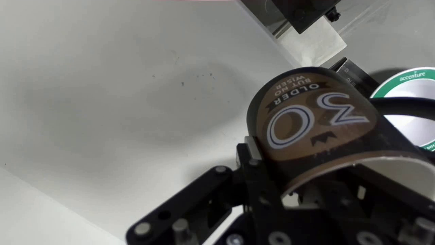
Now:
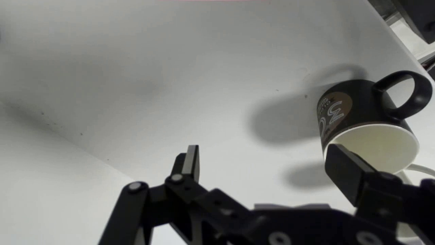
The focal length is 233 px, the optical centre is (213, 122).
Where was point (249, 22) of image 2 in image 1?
out of view
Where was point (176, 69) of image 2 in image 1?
[49, 49]
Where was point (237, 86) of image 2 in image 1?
[114, 70]
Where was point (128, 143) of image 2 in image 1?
[21, 140]
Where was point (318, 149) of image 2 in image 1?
[211, 146]
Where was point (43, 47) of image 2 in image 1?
out of view
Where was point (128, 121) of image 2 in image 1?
[16, 113]
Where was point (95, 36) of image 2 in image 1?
out of view
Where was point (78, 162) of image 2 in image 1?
out of view
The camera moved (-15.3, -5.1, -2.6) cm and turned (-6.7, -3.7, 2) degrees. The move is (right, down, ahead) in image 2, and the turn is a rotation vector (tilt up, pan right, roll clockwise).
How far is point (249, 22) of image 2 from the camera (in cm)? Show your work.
Match in image 1: out of view, so can't triangulate
Estimated depth ~ 28.1 cm
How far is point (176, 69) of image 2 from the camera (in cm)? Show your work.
Match in image 1: (49, 49)
Lens distortion: small
Without the rotation = (49, 49) rotated by (6.7, 3.7, -2) degrees = (61, 27)
Shift in x = 61 - 176 = -115 px
Pixels from centre = 61 - 213 = -152 px
Depth = (focal length * move right - pixels from centre * move ahead) / shift = (233 * (-15.3) - (-152) * (-2.6)) / (-115) = (-3564.9 - 395.2) / (-115) = -3960.1 / (-115) = 34.4 cm
